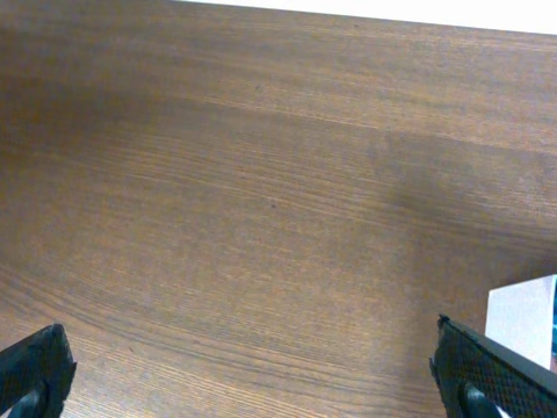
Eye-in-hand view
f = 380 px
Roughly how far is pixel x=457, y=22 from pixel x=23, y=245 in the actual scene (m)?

0.546

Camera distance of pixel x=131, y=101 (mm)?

446

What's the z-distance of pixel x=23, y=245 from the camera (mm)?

395

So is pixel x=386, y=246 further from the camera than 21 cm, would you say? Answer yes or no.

yes

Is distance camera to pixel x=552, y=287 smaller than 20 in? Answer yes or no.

yes

